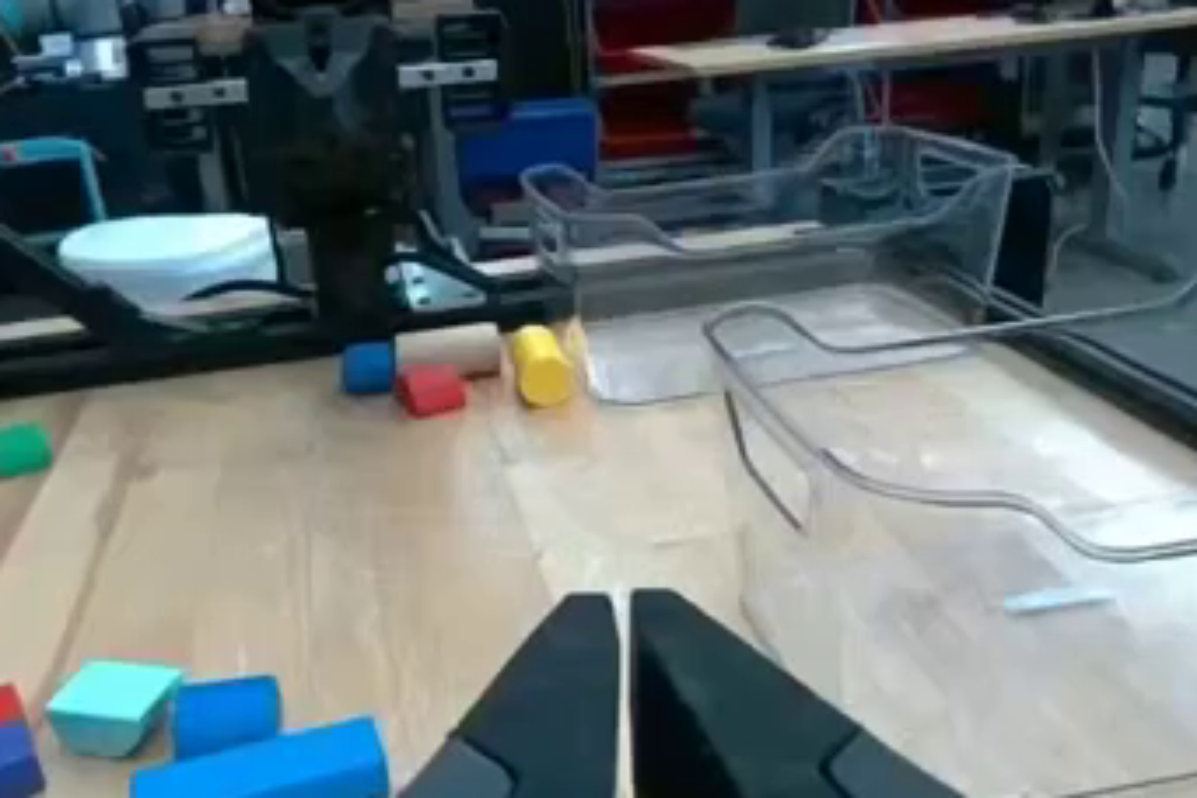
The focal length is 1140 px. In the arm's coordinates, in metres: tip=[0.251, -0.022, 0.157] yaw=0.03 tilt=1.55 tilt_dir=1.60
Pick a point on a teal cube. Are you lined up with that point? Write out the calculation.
Teal cube: at (106, 708)
Spot straight below the gripper: below the picture
Offset right in the picture ≈ -0.163 m
Offset up in the picture ≈ 0.218 m
Picture right, in the arm's axes = (cos(yaw), sin(yaw)) = (cos(0.03), sin(0.03)) = (1.000, 0.030)
Picture up, in the arm's axes = (-sin(yaw), cos(yaw)) = (-0.030, 1.000)
Move = offset right × picture right + offset up × picture up = -0.163 × (1.000, 0.030) + 0.218 × (-0.030, 1.000) = (-0.170, 0.213) m
Goal = tip + move = (0.251, -0.022) + (-0.170, 0.213) = (0.081, 0.191) m
Distance to move = √((-0.170)² + 0.213²) = 0.273 m
Lined up (within 0.02 m)? 0.273 ≥ 0.02, so no
